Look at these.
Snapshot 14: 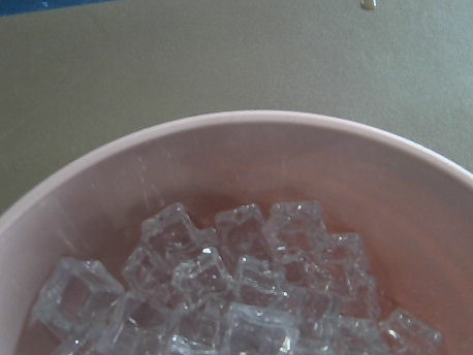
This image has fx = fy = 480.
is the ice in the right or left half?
left
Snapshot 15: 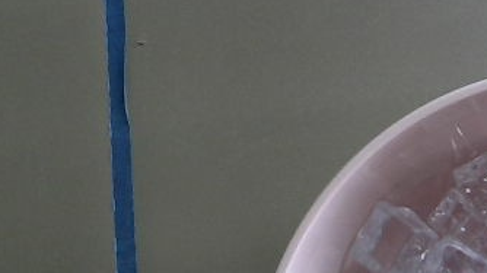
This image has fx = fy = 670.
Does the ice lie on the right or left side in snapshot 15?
right
